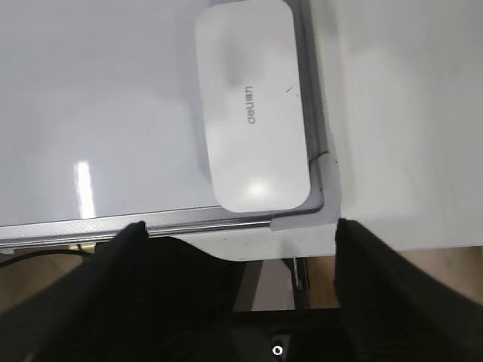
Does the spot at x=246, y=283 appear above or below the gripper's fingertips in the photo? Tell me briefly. In the photo, the spot at x=246, y=283 is below the gripper's fingertips.
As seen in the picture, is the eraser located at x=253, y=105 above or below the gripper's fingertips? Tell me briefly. The eraser located at x=253, y=105 appears above the gripper's fingertips in the picture.
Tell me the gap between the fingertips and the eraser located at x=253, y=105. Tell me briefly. It measures 123 mm.
